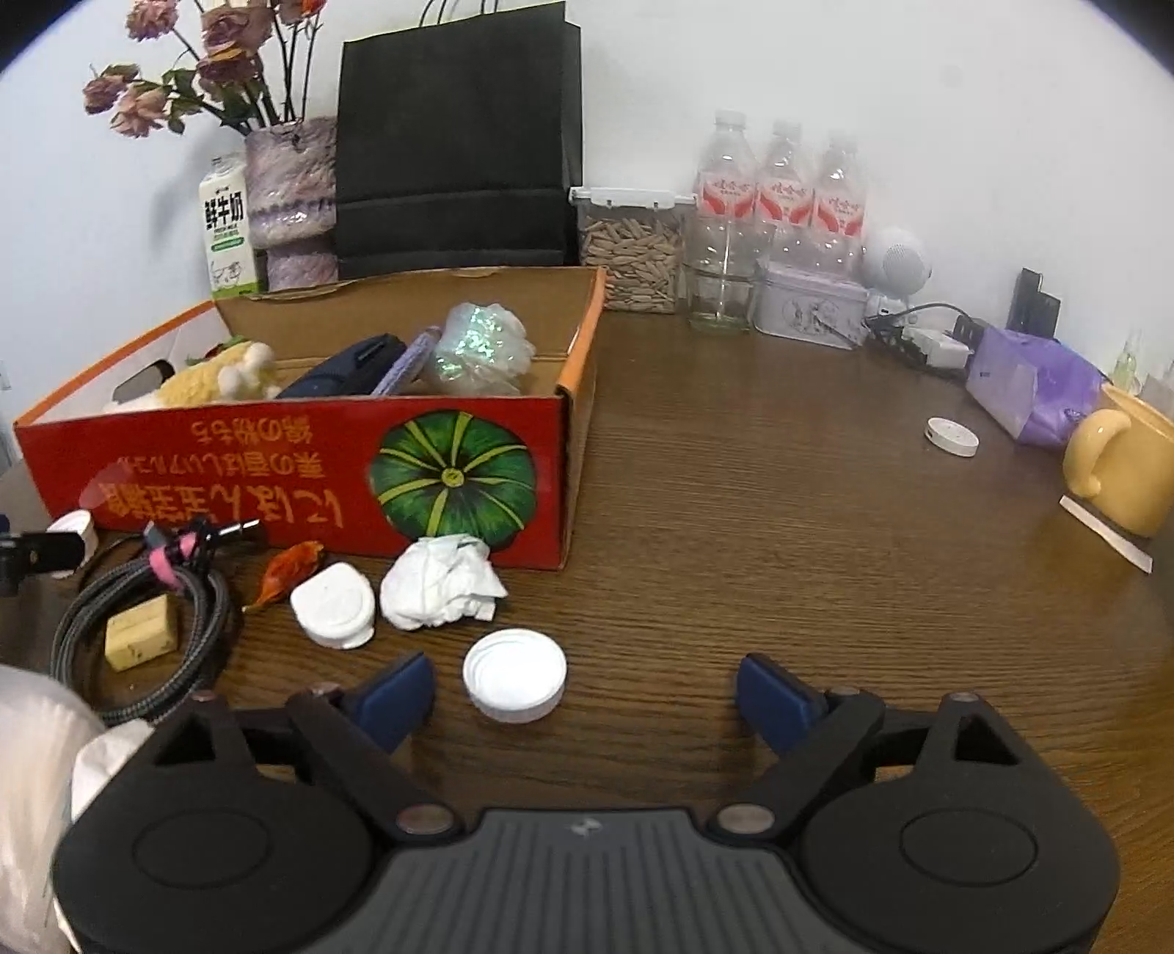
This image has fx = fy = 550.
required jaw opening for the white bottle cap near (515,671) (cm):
3.0
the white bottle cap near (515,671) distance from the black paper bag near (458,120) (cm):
52.0
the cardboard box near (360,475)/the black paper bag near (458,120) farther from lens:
black paper bag
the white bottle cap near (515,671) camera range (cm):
15.7
